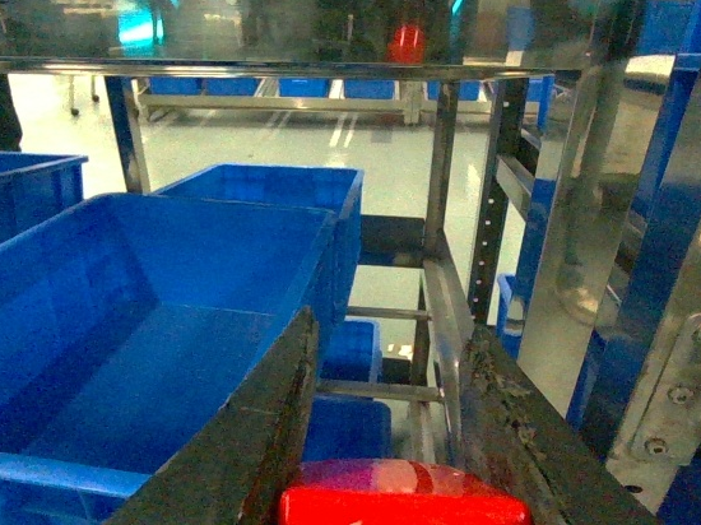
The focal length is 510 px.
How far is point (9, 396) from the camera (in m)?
0.525
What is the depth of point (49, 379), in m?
0.567
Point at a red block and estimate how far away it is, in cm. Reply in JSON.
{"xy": [402, 492], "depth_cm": 6.6}
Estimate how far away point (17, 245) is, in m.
0.528
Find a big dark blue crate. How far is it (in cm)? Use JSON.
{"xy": [107, 321], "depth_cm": 67.4}
